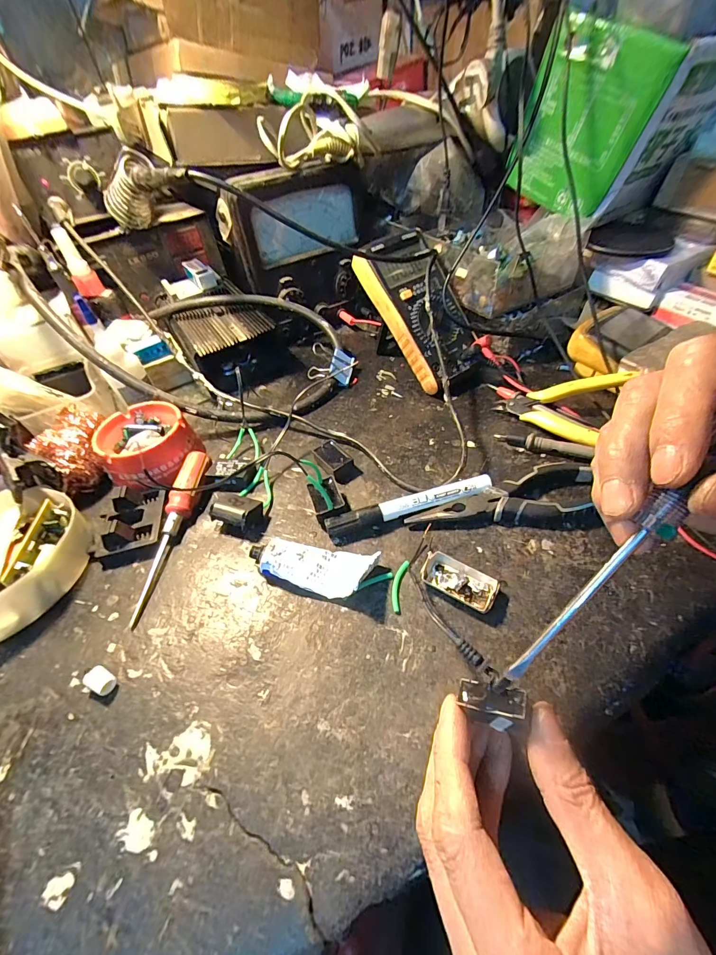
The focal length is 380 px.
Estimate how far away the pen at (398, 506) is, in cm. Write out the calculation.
Edge pixels: (327, 533), (492, 483)
Real size across the view ~ 13.9 cm
Size in pixels = sqrt((492 - 327)**2 + (533 - 483)**2) = 172 px
Depth = focal length * real size / size in pixels = 380 * 13.9 / 172 = 30.7 cm
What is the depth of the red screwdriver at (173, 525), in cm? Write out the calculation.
Edge pixels: (206, 453), (129, 629)
Real size across the view ~ 15.6 cm
Size in pixels = sqrt((206 - 129)**2 + (629 - 453)**2) = 192 px
Depth = focal length * real size / size in pixels = 380 * 15.6 / 192 = 30.9 cm
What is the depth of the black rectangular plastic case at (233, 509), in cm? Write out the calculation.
Edge pixels: (209, 505), (263, 517)
Real size across the view ~ 4.5 cm
Size in pixels = sqrt((263 - 209)**2 + (517 - 505)**2) = 55 px
Depth = focal length * real size / size in pixels = 380 * 4.5 / 55 = 31.1 cm
